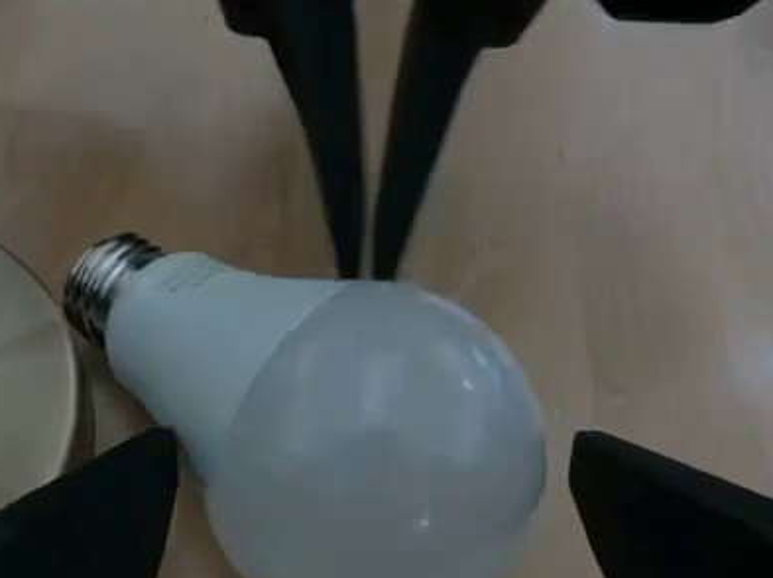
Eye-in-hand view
The lightbulb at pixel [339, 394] sits 3.9 inches from the camera.
In the gripper's frame, the lightbulb sits relative to its pointing line, up or down, at 0.5 inches up.
